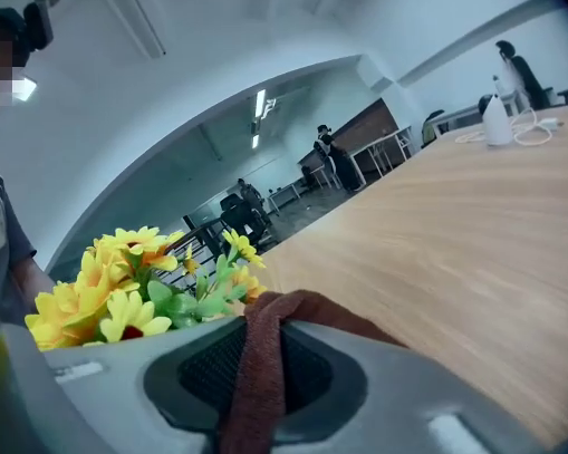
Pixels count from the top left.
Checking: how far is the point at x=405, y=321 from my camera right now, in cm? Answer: Somewhere near 11.5 cm.
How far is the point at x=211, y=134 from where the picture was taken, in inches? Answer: Its depth is about 171.6 in.
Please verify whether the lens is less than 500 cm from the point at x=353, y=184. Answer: Yes.
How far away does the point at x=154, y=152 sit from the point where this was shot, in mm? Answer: Estimated at 1653 mm.
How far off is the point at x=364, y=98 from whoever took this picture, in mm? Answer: It's about 2815 mm away.
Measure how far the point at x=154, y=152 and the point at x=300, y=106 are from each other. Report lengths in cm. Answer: It's about 452.0 cm.
